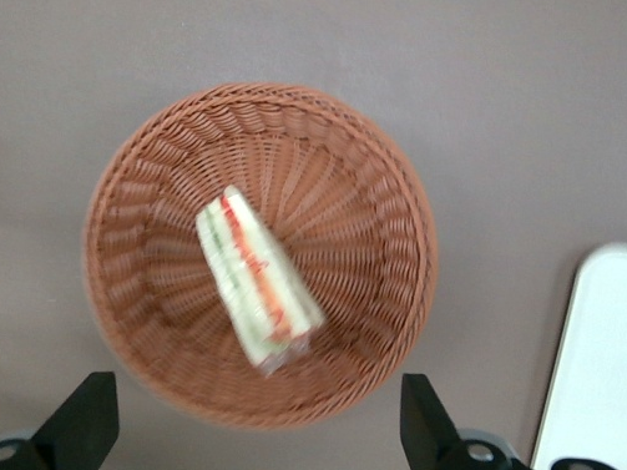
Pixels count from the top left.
[request] Which horizontal direction does the basket seen at column 146, row 170 take toward the sandwich in this image, right or left?
[reply] Right
[request] Does the basket seen at column 146, row 170 stay within the width that fits between gripper fingers opened to 12 cm?
[reply] Nope
[request] On the screen, to get to the sandwich, which vertical direction does the basket seen at column 146, row 170 need to take?
[reply] Down
